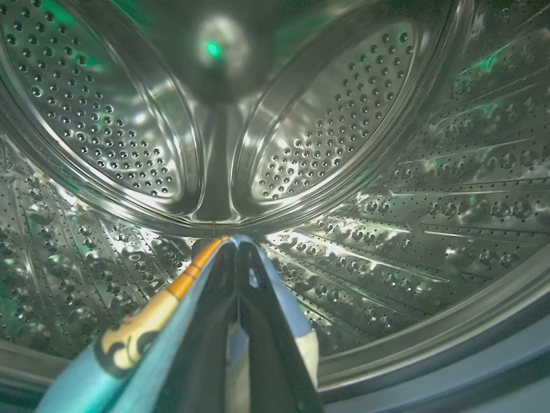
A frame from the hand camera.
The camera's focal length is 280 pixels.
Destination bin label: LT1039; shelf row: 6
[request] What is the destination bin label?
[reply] The destination bin label is LT1039.
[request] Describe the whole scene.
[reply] The camera looks into a shiny, perforated metal drum like that of a washing machine, with greenish reflections on its walls. In the foreground, dark gripper fingers point into the drum. Around them is light blue, cloth-like material with an orange and cream patterned part on the left.
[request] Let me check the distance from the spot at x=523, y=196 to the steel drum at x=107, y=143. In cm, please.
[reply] 43.5 cm
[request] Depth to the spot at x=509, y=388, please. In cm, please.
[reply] 14.6 cm
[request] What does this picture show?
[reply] It shows the inside of a shiny metal washing machine drum, with a gripper's dark fingers holding some light blue fabric that has an orange and cream part.
